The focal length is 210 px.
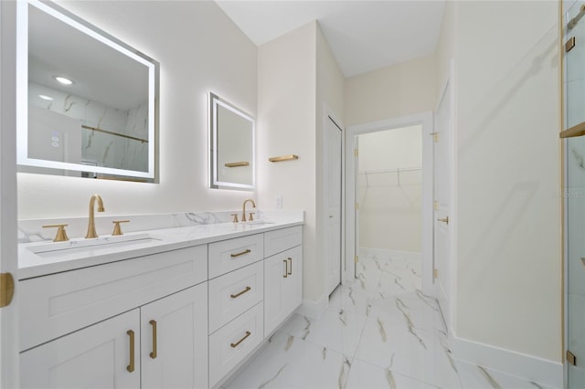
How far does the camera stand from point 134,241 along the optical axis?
3.90 feet

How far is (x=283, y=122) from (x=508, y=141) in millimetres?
1759

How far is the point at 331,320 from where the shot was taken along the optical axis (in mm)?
1972

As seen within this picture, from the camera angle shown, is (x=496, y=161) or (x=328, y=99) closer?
(x=496, y=161)

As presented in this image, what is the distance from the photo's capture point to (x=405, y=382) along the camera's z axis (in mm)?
1298

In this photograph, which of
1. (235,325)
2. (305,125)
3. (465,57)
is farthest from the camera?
(305,125)

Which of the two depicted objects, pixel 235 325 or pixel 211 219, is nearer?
pixel 235 325

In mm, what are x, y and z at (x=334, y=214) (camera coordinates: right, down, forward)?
(507, 239, 2598)

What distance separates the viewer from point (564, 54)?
49.1 inches

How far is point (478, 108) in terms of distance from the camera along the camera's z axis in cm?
146

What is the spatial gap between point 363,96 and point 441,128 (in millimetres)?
1156

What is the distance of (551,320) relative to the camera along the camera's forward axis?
1287 millimetres

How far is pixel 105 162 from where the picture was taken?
121cm

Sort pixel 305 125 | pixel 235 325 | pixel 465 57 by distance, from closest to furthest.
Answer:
pixel 235 325 < pixel 465 57 < pixel 305 125

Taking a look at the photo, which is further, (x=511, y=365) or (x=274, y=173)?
(x=274, y=173)

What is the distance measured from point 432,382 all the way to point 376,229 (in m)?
3.00

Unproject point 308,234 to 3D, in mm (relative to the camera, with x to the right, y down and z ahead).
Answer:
(153, 380, 2039)

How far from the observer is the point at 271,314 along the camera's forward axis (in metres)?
1.56

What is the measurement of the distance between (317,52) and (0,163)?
2.26 m

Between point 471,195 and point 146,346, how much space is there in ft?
6.59

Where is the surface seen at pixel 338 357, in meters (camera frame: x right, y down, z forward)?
(0.32, 1.14, 1.50)

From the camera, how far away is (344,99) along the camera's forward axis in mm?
3014

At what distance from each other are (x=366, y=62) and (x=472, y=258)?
2479 mm
